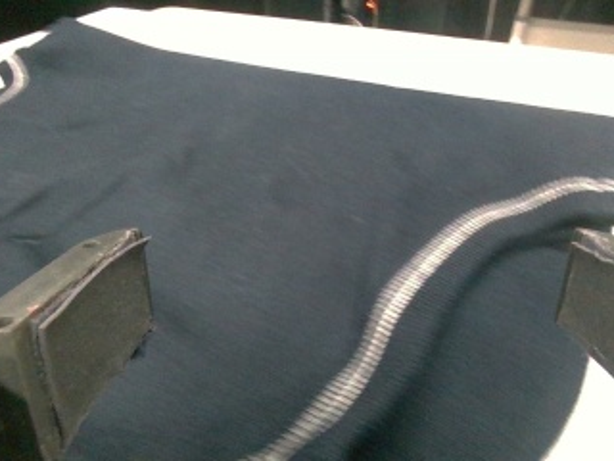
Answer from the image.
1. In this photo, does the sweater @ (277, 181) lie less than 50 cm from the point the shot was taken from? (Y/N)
Y.
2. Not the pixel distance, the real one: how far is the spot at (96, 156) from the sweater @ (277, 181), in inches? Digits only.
4.9
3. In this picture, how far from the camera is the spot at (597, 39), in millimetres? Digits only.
1350
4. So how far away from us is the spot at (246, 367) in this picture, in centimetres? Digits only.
15.3
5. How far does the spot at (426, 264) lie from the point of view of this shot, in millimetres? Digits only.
178
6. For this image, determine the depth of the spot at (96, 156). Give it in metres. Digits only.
0.273
